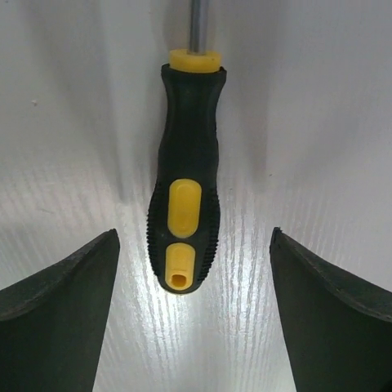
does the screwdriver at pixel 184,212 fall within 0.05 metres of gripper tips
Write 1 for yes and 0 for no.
1
